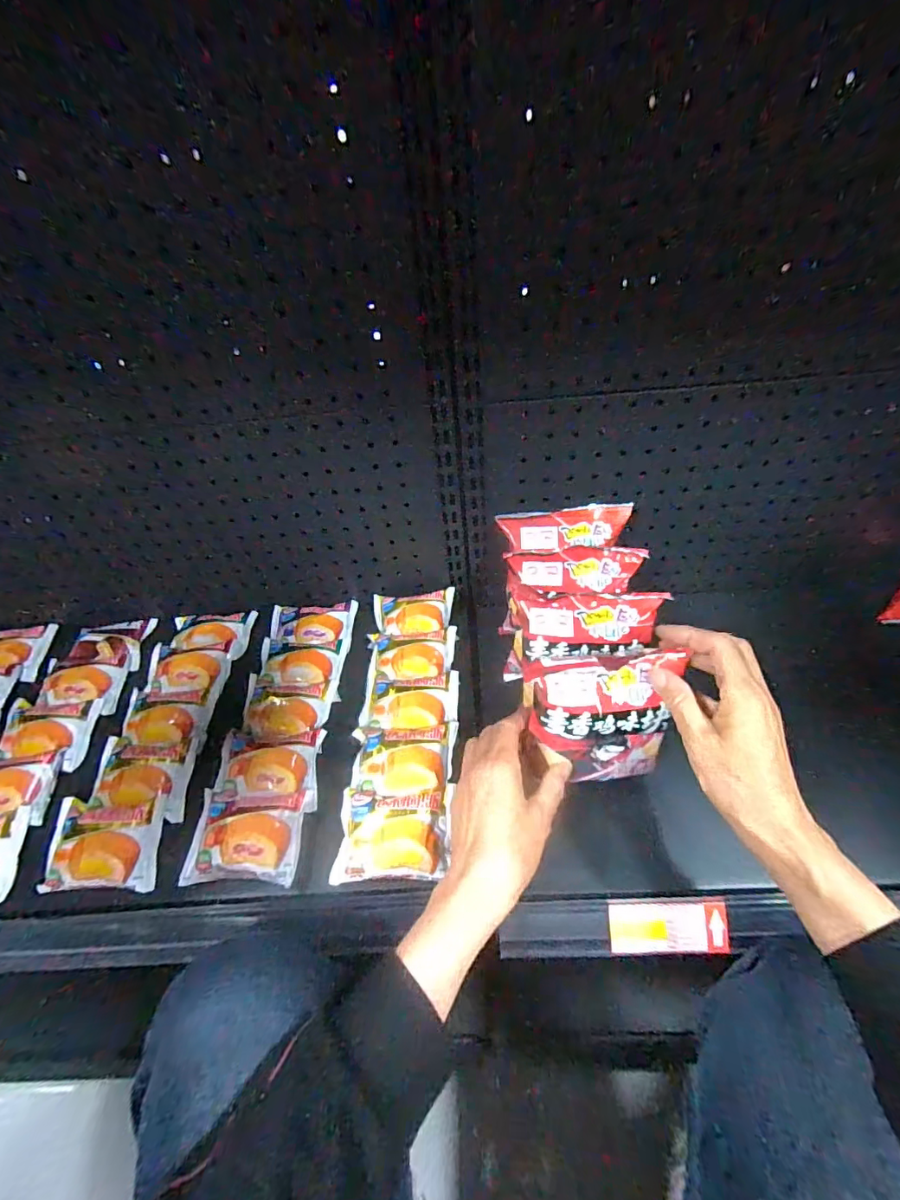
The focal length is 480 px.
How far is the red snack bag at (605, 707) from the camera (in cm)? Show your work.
Edge pixels: (524, 674), (684, 674)
Physical size ≈ 13.1 cm
Size in pixels = 684 − 524 = 160 px
Distance = focal length × physical size ÷ size in pixels = 480 × 13.1 ÷ 160 = 39.3 cm
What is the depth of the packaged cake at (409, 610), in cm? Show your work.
Edge pixels: (374, 617), (452, 608)
Physical size ≈ 9.8 cm
Size in pixels = √((452 − 374)² + (617 − 608)²) = 79 px
Distance = focal length × physical size ÷ size in pixels = 480 × 9.8 ÷ 79 = 59.5 cm
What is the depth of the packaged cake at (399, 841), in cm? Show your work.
Edge pixels: (338, 849), (449, 849)
Physical size ≈ 9.7 cm
Size in pixels = 449 − 338 = 111 px
Distance = focal length × physical size ÷ size in pixels = 480 × 9.7 ÷ 111 = 41.9 cm
